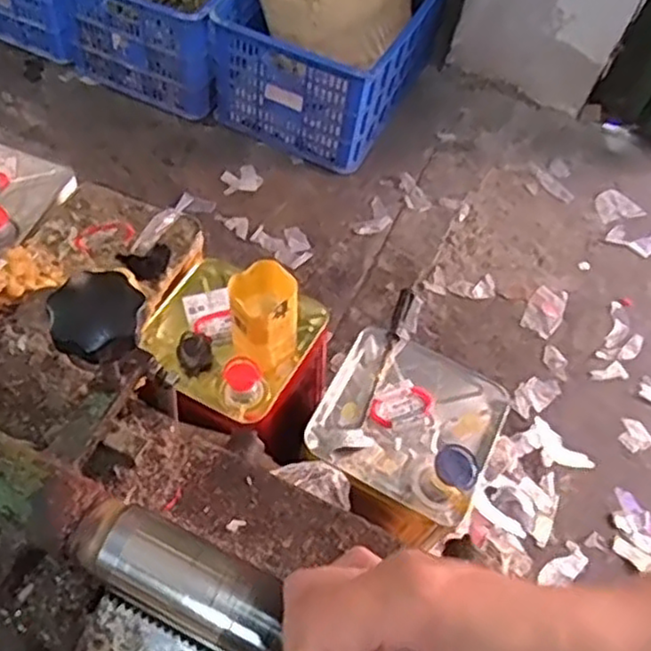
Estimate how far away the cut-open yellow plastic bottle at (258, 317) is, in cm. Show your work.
Edges: (265, 259), (265, 375)
Real size ≈ 16.1 cm
Size in the image = 375 − 259 = 116 px
Focal length ≈ 710 px
Depth = focal length × real size ÷ size in the image = 710 × 16.1 ÷ 116 = 98.5 cm
